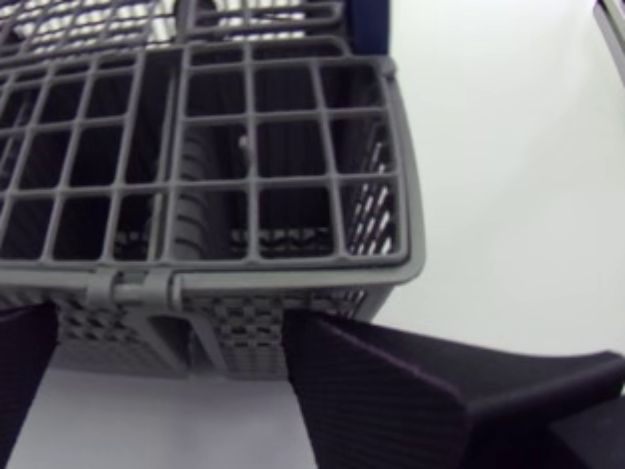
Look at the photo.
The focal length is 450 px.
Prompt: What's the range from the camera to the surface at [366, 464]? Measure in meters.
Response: Approx. 0.068 m

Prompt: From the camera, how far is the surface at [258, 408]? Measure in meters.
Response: Approx. 0.186 m

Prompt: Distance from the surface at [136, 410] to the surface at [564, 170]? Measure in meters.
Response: Approx. 0.280 m

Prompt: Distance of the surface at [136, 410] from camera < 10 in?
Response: Yes

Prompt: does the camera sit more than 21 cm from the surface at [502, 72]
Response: Yes

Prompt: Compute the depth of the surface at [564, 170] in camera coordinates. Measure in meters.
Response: Approx. 0.262 m

